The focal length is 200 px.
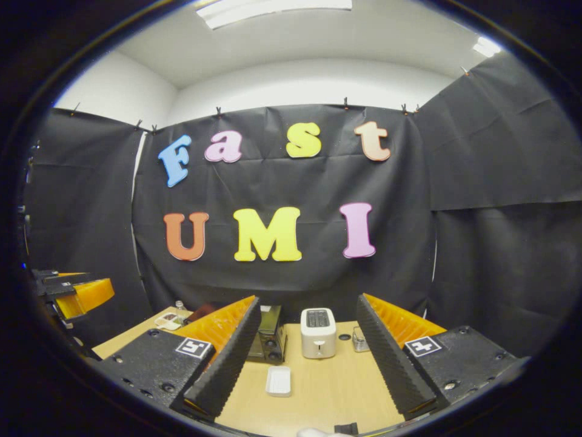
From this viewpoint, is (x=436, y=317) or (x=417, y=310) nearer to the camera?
(x=436, y=317)

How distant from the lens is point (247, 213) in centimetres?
98.5

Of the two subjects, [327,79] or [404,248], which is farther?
[327,79]

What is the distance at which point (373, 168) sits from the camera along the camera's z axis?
0.939 meters

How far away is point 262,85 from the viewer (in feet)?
3.613

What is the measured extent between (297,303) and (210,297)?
0.486 m

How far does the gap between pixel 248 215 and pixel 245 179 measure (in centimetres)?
22.0

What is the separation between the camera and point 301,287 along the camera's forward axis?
36.02 inches

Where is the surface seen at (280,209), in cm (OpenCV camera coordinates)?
(-5.3, -5.0, 97.6)

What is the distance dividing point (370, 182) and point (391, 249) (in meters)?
0.409

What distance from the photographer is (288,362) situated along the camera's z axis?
0.498m

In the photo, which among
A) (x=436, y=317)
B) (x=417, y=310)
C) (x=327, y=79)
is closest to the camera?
(x=436, y=317)

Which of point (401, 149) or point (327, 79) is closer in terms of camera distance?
point (401, 149)

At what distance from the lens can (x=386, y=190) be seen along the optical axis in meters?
0.895

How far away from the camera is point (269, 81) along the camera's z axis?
110.4 cm

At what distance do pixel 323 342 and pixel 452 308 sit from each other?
68.3 centimetres

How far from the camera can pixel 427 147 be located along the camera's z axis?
840mm

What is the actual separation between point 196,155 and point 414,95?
5.380 ft

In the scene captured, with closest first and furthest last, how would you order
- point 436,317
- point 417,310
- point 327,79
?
1. point 436,317
2. point 417,310
3. point 327,79

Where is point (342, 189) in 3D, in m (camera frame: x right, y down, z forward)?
(0.255, -0.165, 0.943)

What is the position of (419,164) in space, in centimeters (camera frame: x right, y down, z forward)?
(71.4, -34.9, 88.6)

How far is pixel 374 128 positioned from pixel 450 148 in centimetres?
46.0

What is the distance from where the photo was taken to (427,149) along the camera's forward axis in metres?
0.843
